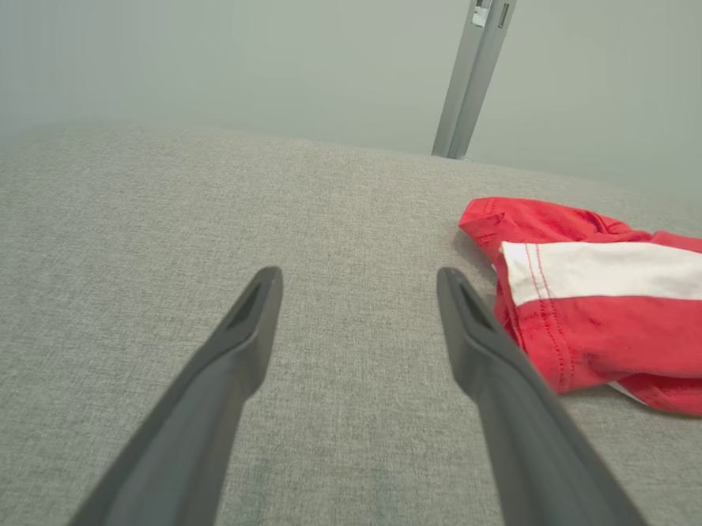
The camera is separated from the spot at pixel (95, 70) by 653mm.
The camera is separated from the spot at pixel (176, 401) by 66mm.
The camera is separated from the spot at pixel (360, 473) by 157mm.
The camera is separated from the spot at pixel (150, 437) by 60mm.
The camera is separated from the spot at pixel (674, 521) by 155mm.
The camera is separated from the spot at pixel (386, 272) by 245mm.
